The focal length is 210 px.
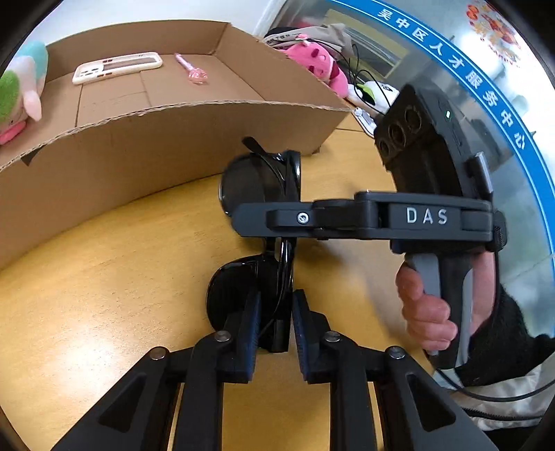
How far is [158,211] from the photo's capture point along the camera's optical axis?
0.479 ft

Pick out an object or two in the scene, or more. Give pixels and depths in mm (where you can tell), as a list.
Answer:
- pink plush toy [319,66]: 365 mm
- cardboard box [156,146]: 109 mm
- yellow wooden table [87,278]

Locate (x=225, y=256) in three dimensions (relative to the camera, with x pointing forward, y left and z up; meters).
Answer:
(0.154, 0.036, -0.014)

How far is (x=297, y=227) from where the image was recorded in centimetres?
9.6

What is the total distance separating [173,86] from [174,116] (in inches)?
8.04

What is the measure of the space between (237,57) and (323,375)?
0.425 metres

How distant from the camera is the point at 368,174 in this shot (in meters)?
0.314

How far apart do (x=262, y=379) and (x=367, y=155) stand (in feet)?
1.255

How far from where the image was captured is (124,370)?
0.089 meters

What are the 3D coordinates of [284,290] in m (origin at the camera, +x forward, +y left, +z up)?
(0.118, -0.006, -0.029)

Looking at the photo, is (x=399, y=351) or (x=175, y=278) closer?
(x=399, y=351)

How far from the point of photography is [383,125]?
11.3cm

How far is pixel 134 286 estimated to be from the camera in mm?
117

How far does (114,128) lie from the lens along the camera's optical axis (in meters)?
0.076

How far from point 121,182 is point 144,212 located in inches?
1.28

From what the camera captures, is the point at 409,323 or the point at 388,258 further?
the point at 388,258

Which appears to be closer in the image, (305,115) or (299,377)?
(299,377)

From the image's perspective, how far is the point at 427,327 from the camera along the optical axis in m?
0.105
